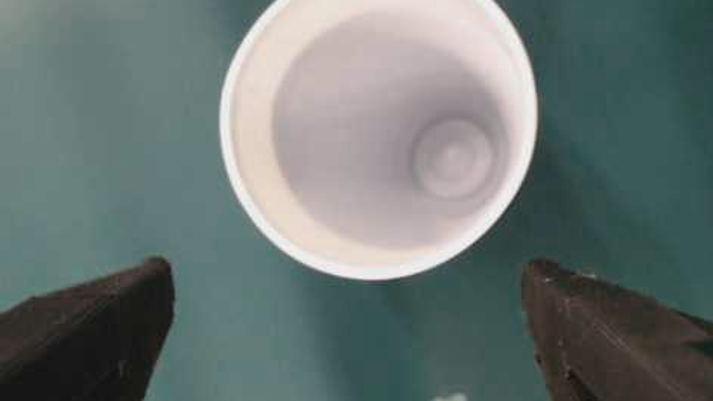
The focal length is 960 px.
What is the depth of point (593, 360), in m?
0.10
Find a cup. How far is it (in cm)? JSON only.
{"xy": [379, 117], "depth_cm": 28.7}
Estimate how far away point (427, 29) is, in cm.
25.2
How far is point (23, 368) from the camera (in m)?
0.08
